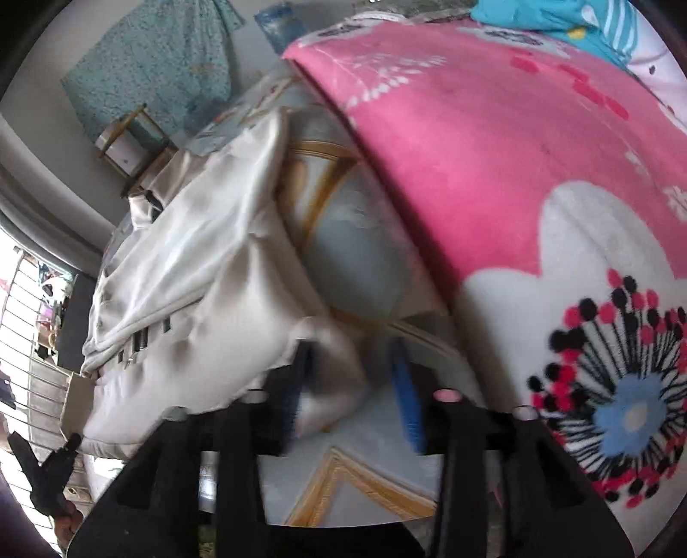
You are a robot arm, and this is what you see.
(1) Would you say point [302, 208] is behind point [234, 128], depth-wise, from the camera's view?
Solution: no
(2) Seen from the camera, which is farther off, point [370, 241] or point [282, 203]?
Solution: point [282, 203]
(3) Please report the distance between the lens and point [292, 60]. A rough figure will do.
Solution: approx. 45 cm
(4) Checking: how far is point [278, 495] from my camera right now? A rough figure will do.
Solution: approx. 12 cm
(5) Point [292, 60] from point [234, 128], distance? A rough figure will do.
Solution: approx. 25 cm
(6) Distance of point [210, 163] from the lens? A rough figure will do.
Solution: approx. 30 cm
